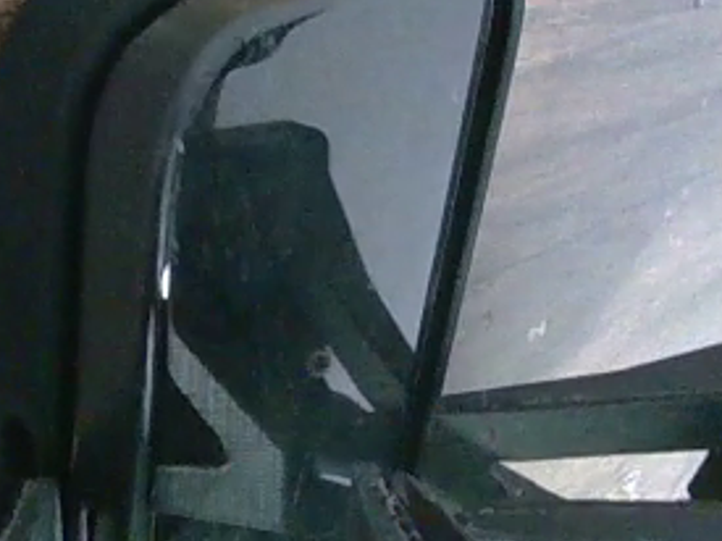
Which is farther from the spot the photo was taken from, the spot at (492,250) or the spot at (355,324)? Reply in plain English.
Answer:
The spot at (492,250) is further.
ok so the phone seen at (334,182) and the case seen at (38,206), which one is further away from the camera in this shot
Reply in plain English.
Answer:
It's the phone.
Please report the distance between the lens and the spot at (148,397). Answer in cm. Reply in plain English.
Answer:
8.7 centimeters.
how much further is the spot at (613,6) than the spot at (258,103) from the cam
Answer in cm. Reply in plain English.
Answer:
My estimate is 10.0 centimeters.
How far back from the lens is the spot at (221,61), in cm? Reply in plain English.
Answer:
About 8.0 centimeters from the camera.
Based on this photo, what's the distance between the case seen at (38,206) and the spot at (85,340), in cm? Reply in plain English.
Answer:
approx 1.2 centimeters
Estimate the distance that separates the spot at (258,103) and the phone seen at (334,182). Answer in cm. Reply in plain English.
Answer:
approx 1.9 centimeters
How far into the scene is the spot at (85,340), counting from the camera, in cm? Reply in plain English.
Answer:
8.7 centimeters or so.
